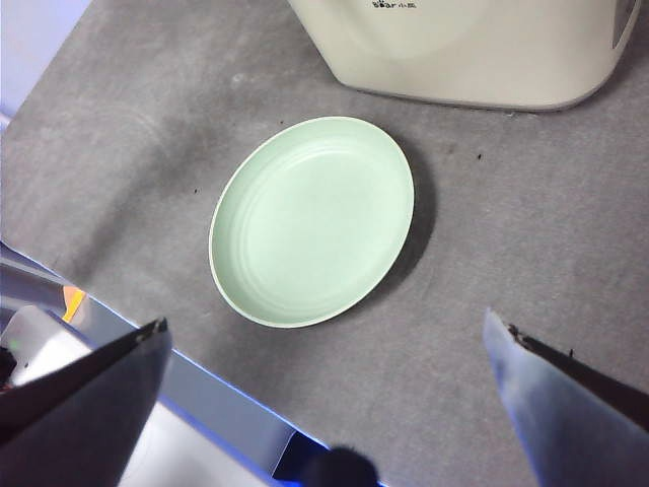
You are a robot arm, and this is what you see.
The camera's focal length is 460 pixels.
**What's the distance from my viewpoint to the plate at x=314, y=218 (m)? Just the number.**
0.41

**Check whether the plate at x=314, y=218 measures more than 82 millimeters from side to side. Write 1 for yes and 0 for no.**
1

